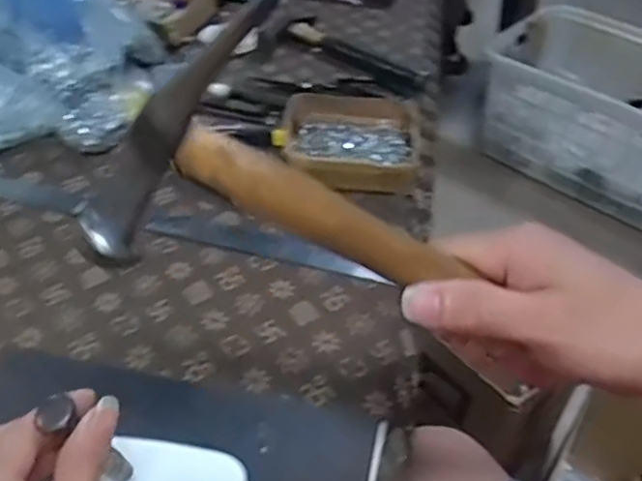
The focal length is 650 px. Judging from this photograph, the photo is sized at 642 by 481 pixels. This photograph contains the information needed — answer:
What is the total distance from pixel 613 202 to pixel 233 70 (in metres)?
1.276

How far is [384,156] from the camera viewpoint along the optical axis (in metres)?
0.682

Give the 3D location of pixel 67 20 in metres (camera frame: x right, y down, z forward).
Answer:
(-0.291, -0.252, 0.743)

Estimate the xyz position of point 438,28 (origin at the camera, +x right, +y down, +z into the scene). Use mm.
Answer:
(177, -319, 977)

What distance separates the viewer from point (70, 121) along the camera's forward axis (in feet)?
2.322

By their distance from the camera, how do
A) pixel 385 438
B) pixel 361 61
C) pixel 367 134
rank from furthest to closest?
pixel 361 61, pixel 367 134, pixel 385 438

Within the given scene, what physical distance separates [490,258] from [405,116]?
1.421ft

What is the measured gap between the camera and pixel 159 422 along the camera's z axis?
44.9 centimetres

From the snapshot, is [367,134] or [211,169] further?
[367,134]

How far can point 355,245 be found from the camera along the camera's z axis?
11.20 inches

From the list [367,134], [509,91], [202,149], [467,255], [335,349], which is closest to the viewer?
[202,149]

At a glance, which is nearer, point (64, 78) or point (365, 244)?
point (365, 244)

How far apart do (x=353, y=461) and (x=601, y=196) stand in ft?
4.947

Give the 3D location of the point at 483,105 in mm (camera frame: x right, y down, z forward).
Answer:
(452, -373, 1798)

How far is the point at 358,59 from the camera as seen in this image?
0.828 meters

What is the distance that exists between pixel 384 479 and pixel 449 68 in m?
1.723

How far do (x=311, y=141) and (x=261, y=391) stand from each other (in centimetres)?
32.0

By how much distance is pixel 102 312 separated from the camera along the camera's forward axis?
538mm

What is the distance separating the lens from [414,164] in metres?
0.657

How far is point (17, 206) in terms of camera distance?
0.614m

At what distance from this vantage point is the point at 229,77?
2.566ft

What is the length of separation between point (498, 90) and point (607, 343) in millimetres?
1567

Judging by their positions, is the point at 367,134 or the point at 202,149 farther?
the point at 367,134
